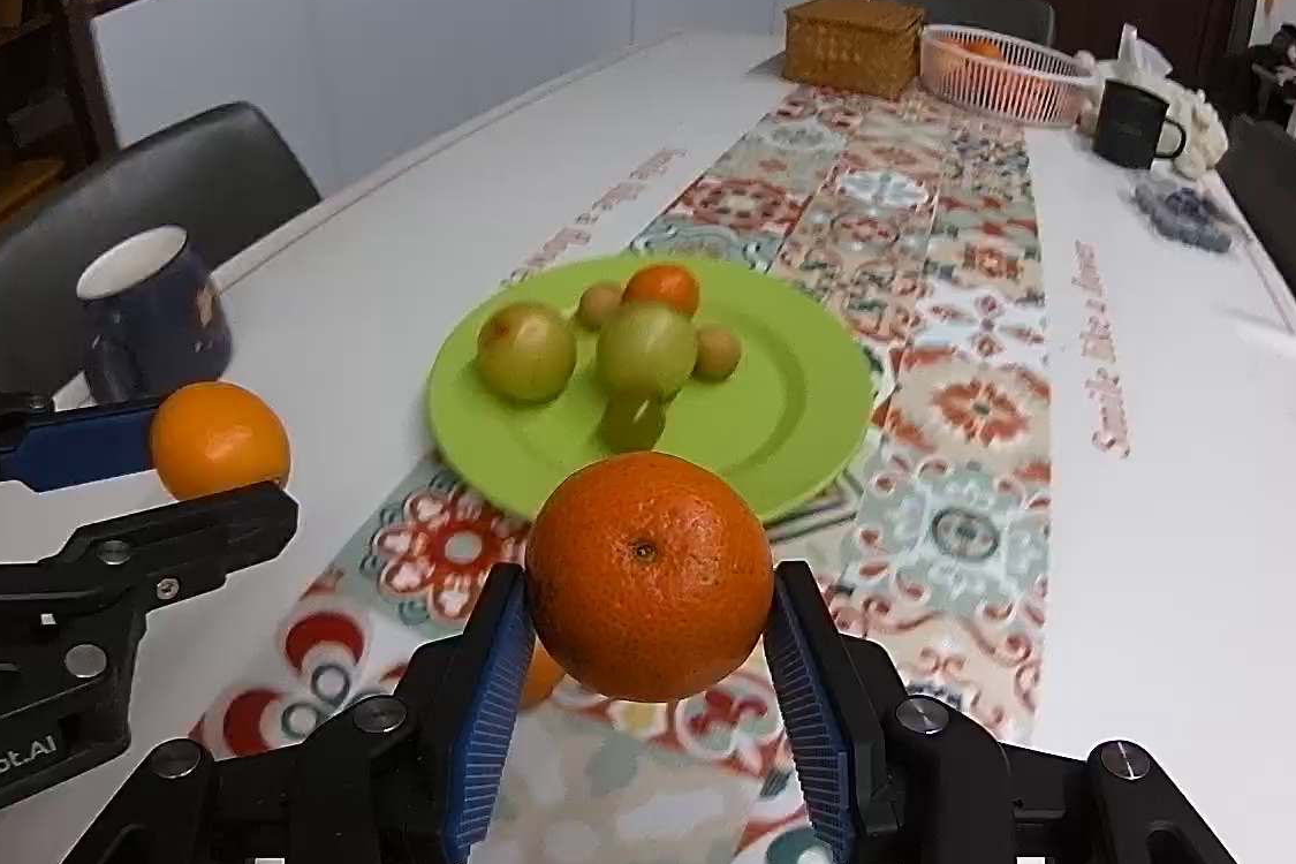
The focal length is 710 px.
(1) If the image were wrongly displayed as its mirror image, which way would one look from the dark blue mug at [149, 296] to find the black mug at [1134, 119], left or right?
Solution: Left.
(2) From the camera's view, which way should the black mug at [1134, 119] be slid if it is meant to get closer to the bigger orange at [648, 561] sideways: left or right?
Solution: Left.
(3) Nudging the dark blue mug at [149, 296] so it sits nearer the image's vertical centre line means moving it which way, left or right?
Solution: Right.
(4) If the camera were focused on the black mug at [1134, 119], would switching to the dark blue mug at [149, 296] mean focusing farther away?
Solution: No.
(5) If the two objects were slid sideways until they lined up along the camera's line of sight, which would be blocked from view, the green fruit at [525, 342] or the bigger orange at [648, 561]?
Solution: The green fruit.
